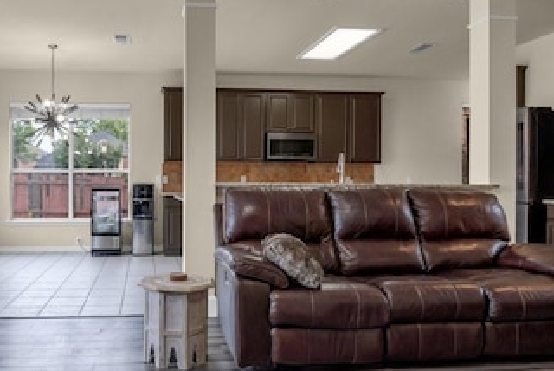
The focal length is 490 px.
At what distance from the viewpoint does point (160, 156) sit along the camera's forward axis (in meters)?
7.43

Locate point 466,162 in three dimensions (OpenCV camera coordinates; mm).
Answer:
(2937, -379, 8635)

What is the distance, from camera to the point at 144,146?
24.2 ft

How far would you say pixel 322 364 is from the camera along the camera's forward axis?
117 inches

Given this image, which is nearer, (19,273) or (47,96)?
(19,273)

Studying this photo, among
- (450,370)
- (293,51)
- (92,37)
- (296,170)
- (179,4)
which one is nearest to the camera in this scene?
(450,370)

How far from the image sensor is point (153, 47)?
6039mm

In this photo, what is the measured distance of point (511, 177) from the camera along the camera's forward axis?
15.3 ft

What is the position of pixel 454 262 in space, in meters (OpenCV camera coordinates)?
(1.17, 0.53, 3.66)

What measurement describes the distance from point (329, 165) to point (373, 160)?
0.66 m

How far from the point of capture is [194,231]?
12.8 feet

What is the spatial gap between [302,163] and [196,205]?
4113 millimetres

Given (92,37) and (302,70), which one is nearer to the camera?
(92,37)

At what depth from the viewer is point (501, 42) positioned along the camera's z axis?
4.62 m

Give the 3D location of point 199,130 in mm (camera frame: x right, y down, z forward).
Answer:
(-639, -440, 3910)

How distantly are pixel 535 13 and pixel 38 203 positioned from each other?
6.72m

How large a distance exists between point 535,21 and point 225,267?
4.76 meters

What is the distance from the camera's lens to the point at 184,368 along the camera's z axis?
2.78 m

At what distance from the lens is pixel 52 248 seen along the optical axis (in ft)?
22.8

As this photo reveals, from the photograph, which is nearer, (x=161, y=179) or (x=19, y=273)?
(x=19, y=273)

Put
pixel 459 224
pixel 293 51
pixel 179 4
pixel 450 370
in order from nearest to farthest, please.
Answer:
1. pixel 450 370
2. pixel 459 224
3. pixel 179 4
4. pixel 293 51

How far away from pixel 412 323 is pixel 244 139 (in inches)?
191

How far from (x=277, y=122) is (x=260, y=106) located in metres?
0.35
